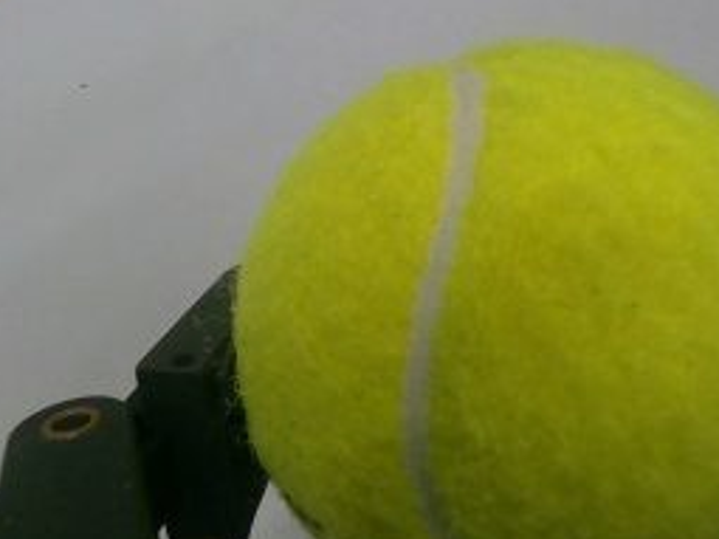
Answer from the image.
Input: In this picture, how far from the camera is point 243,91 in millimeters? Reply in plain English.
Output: About 221 mm.
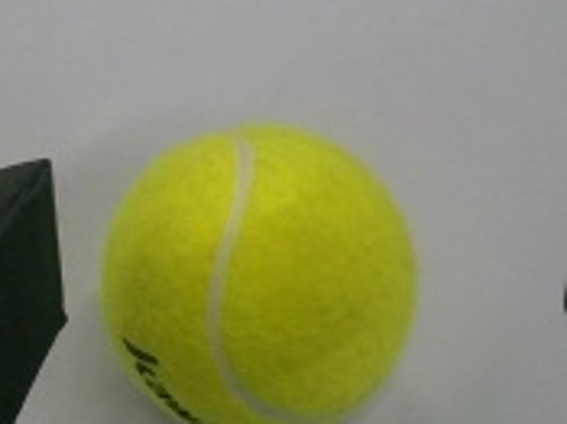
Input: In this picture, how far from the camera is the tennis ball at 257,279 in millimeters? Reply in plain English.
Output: About 122 mm.
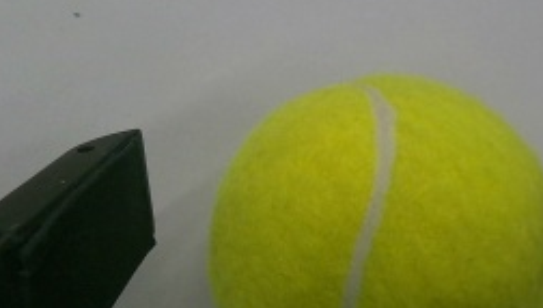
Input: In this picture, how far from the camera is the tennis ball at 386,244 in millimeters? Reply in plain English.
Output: About 65 mm.
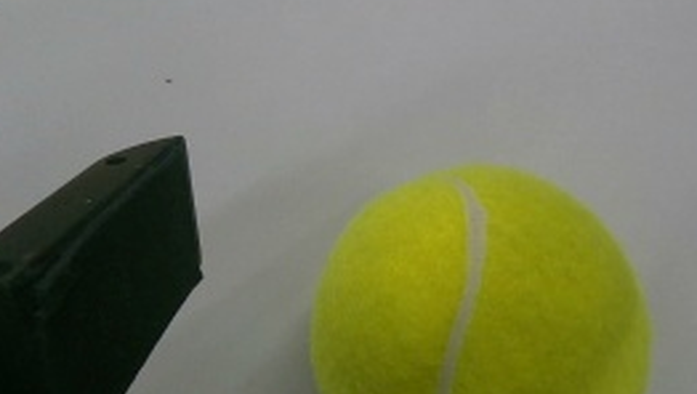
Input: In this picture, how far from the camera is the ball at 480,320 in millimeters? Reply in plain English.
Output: About 92 mm.
